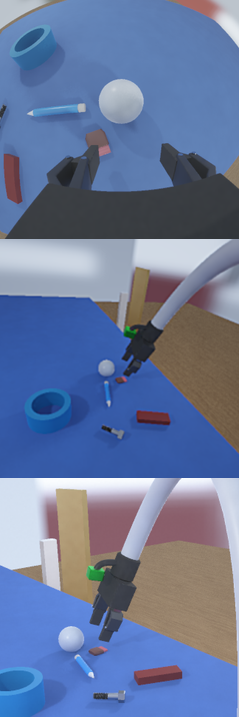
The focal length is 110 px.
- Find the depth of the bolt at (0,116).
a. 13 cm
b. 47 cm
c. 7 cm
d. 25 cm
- a
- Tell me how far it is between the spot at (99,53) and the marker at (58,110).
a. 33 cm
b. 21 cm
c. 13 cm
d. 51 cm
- c
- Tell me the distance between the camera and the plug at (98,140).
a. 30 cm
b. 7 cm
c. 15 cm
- c
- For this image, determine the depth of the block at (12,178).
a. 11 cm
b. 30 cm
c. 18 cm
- a
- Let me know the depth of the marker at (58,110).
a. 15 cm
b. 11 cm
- a
